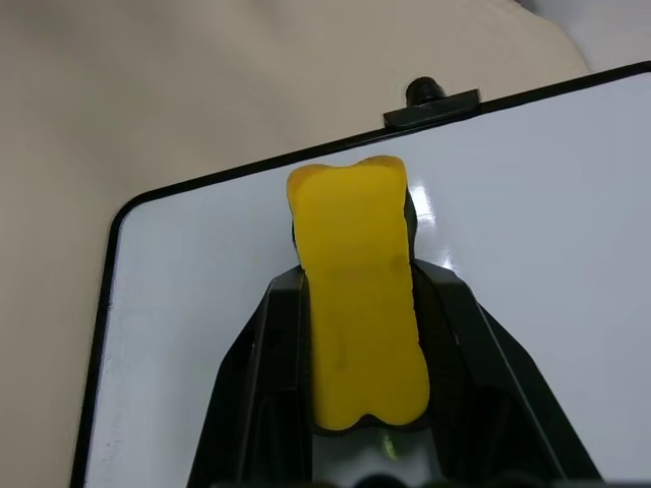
**Quick check: how far is the eraser seen at (x=358, y=295) from the point at (x=329, y=220)?**
roughly 1.9 cm

**In this picture, how far from the camera is the eraser seen at (x=358, y=295)?**
It's about 8.6 cm away.

**Let me know whether the point at (x=438, y=395) is farther from the camera than 20 cm. True or false?**
False

**I want to know how far the point at (x=501, y=287) is from the camera.**
Its depth is about 10.5 cm.

**What distance separates the point at (x=469, y=135) from the camera?**
The point at (x=469, y=135) sits about 12.4 cm away.

**Range to the point at (x=262, y=381)?**
6.5 cm from the camera.

